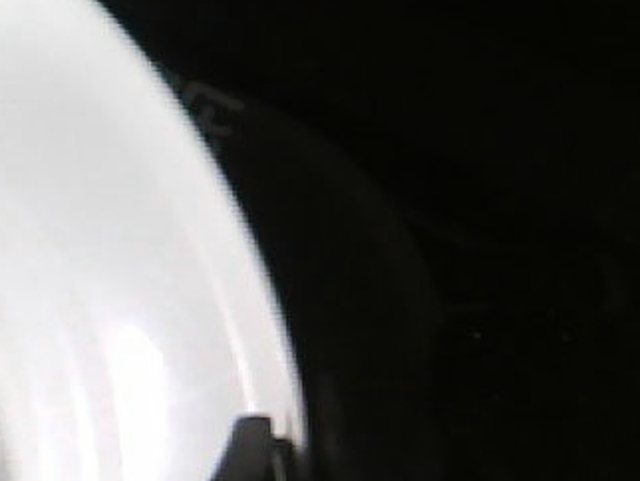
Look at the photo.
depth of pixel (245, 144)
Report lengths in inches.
7.8 in
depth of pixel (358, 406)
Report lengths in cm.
19.4 cm
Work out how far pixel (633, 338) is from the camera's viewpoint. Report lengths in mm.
188 mm
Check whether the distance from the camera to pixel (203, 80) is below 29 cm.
yes
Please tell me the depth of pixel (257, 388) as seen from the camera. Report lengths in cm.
12.5 cm
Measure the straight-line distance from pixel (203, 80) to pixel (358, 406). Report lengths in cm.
7.3 cm
